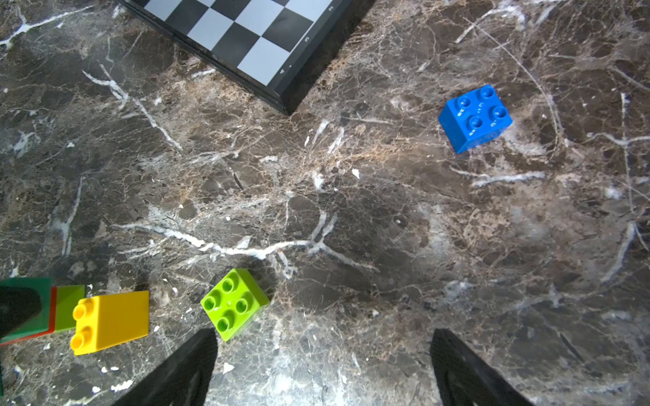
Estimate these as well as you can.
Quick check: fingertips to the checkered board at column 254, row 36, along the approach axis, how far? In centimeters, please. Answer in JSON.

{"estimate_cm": 16.7}

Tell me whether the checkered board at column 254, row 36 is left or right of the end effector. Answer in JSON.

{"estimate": "left"}

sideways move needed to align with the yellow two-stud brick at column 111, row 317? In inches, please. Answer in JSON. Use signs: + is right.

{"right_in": -5.6}

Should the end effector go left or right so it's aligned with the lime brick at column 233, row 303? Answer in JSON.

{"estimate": "left"}

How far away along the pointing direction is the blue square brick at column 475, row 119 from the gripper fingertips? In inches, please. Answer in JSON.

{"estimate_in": 4.1}

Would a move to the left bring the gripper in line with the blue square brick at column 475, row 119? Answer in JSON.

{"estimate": false}

